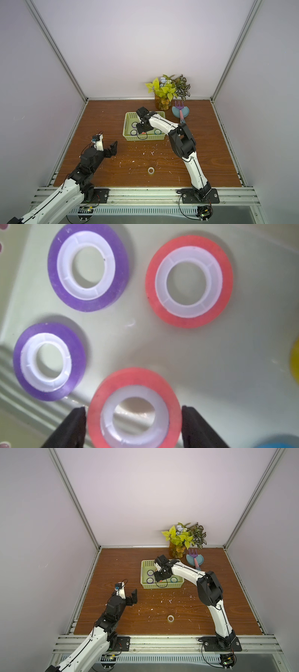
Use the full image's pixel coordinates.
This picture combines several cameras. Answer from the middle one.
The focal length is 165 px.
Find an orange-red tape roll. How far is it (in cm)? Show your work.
Pixel: (138, 377)
Edges: (92, 399), (179, 436)
Span in the image = sqrt((179 - 92)**2 + (436 - 399)**2) = 95 px
True span ~ 5.1 cm
Distance from the camera = focal length * true span / span in the image = 165 * 5.1 / 95 = 8.9 cm
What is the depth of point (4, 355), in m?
0.134
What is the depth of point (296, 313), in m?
0.107
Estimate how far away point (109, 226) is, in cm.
11.5
